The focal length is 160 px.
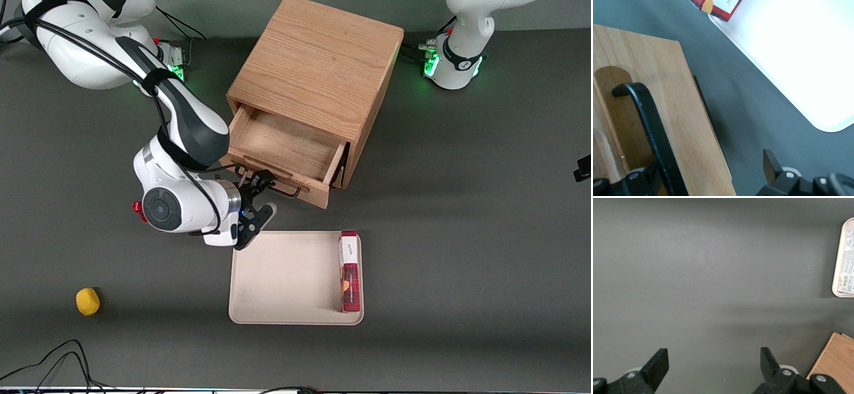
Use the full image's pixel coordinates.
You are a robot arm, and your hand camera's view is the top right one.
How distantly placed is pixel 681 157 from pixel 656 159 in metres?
0.062

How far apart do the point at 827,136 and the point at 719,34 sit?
12.72 inches

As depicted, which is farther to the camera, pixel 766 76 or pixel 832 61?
pixel 766 76

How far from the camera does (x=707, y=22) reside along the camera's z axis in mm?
385

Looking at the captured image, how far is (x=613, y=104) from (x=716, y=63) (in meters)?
0.283

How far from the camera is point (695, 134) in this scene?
19.9 cm

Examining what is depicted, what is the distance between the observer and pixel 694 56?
0.425 metres

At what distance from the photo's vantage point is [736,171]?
1.419 ft

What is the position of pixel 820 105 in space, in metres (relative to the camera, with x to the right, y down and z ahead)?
(0.184, 0.013, 0.301)

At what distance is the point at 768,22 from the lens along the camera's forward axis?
31.6cm

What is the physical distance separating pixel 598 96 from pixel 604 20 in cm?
64.3

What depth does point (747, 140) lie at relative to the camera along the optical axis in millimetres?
397

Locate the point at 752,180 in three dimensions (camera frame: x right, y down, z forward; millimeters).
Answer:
(72, 216, 413)

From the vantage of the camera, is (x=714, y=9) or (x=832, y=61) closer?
(x=832, y=61)

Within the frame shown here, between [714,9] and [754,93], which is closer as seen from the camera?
[714,9]

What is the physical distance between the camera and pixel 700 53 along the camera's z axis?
414mm

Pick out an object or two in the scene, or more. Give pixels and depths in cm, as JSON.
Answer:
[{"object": "black bar handle", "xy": [654, 134], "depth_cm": 11.6}]

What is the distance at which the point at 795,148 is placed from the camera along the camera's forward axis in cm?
34.2
